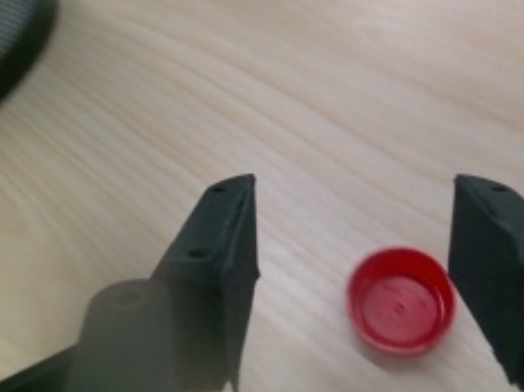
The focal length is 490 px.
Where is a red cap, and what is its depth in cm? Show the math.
Position in the image: (402, 304)
Endpoints: (401, 248), (401, 355)
Size in the image = 355 - 248 = 107 px
True size ~ 3.2 cm
Depth = focal length * true size / size in the image = 490 * 3.2 / 107 = 14.7 cm
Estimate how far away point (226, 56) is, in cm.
23.3
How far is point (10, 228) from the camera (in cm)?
19.6
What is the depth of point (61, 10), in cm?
27.5
